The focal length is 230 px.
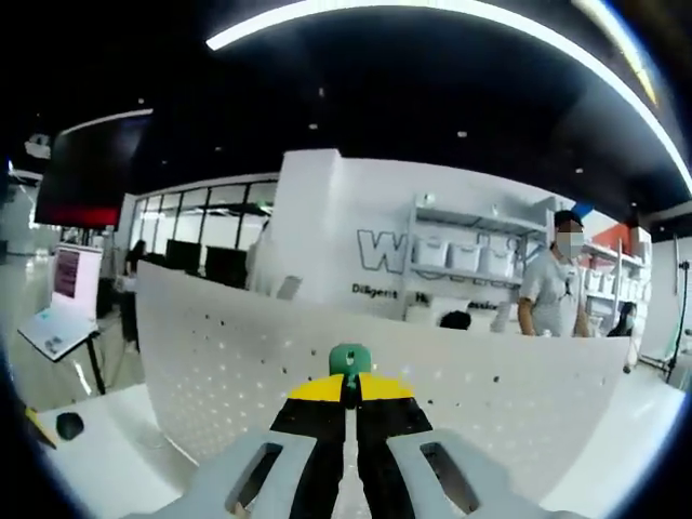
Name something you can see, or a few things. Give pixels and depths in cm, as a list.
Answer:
- green hook [348,358]: 12.2 cm
- pegboard [454,378]: 15.2 cm

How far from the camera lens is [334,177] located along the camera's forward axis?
8.721ft

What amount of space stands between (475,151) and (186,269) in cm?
376.5

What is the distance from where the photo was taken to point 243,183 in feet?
11.98

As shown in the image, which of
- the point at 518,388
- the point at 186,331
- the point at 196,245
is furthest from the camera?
the point at 196,245

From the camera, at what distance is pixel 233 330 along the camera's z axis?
0.20 m

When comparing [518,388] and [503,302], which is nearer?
[518,388]

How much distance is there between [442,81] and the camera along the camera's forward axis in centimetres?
125.2

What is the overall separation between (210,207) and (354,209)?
308.2 cm

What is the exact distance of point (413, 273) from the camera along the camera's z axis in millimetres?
2586

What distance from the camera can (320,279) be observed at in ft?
8.85

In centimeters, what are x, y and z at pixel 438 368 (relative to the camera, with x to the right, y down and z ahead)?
(6.8, 7.8, 15.6)

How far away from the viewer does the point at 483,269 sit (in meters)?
1.86

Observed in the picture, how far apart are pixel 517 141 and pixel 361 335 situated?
2.62 metres

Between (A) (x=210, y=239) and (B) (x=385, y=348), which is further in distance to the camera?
(A) (x=210, y=239)

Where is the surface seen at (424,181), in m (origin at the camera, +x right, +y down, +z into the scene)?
(0.908, -1.062, 2.564)

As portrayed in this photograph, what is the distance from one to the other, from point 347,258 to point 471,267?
1436 mm

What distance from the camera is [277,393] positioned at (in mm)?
187
